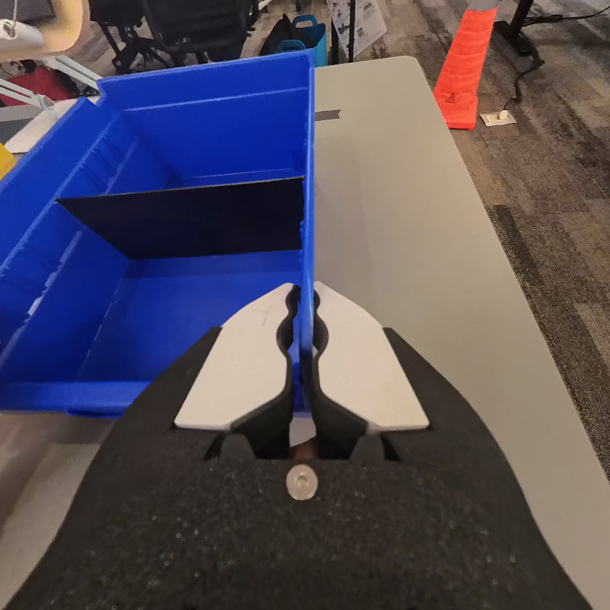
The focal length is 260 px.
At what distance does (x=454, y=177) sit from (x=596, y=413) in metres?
0.903

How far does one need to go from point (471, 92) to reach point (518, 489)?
1.901 m

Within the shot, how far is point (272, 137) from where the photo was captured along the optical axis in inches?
11.15

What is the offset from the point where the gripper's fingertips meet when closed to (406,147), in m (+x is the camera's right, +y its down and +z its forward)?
(0.123, -0.181, 0.167)

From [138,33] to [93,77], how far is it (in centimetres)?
323.3

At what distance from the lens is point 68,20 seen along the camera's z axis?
26.9cm

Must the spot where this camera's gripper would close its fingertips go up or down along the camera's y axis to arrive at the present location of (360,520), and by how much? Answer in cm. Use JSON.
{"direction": "down", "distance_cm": 4.7}

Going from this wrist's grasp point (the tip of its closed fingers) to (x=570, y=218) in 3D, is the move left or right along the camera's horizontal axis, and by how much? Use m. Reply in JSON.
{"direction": "right", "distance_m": 1.084}

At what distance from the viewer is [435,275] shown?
0.219 m

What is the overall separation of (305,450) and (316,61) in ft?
7.072

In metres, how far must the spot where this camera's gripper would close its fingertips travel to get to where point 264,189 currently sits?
0.090

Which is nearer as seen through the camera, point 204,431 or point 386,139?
point 204,431

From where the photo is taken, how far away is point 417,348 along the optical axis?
0.190 metres

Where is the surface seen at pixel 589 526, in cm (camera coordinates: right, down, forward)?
(14.9, 11.6, 13.4)

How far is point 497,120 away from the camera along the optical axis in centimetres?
141.8

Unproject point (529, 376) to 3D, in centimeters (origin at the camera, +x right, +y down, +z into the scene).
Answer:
(15.1, 4.8, 17.2)

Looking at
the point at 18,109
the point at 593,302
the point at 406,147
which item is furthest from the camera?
the point at 593,302

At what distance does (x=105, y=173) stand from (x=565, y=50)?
2.871 m

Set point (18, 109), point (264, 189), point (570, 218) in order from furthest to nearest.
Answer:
1. point (570, 218)
2. point (18, 109)
3. point (264, 189)

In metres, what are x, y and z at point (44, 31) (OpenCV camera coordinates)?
(-0.281, -0.295, 0.276)

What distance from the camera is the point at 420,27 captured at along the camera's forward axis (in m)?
2.151

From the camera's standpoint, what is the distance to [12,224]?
176 millimetres

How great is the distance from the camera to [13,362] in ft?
0.554

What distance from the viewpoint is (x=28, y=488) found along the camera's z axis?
0.565ft

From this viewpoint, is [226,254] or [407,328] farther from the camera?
[226,254]

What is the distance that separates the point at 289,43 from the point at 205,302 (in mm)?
2018

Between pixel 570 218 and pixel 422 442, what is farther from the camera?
pixel 570 218
